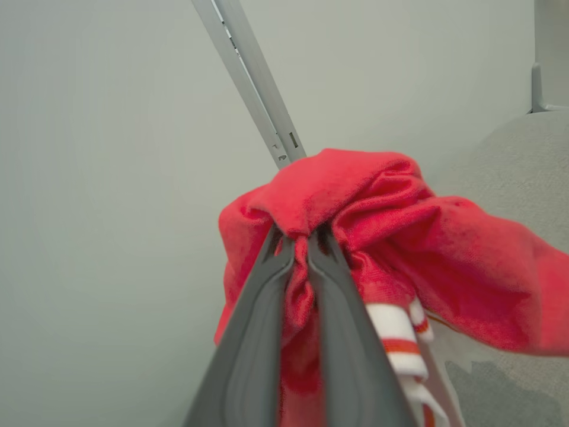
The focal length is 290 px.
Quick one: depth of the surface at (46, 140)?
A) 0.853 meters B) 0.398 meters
B
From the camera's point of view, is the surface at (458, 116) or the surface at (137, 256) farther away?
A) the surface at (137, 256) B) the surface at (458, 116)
B
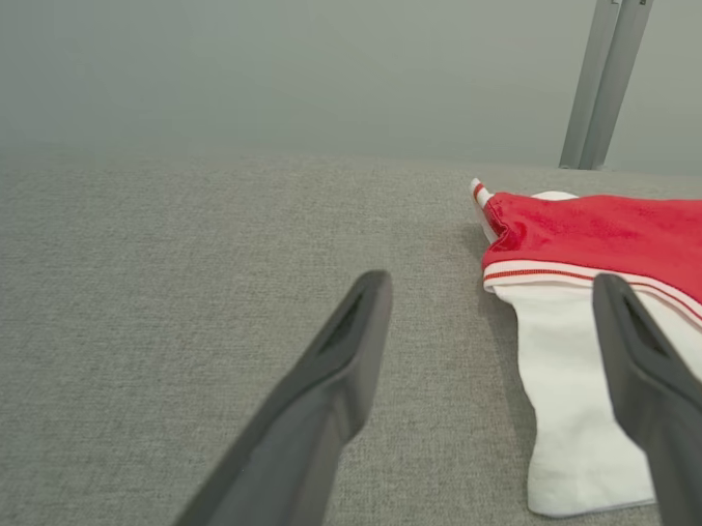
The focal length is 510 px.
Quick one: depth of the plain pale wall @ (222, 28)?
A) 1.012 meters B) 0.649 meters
B
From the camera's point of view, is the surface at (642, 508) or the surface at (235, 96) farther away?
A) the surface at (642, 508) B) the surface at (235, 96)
B
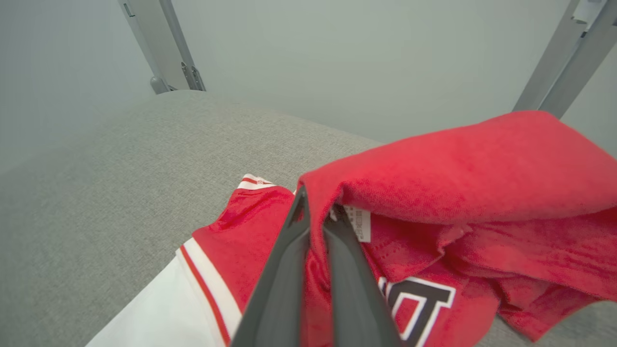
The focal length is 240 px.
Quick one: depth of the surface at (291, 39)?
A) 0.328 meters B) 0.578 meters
B
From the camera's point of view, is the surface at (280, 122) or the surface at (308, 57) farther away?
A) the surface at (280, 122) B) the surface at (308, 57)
B
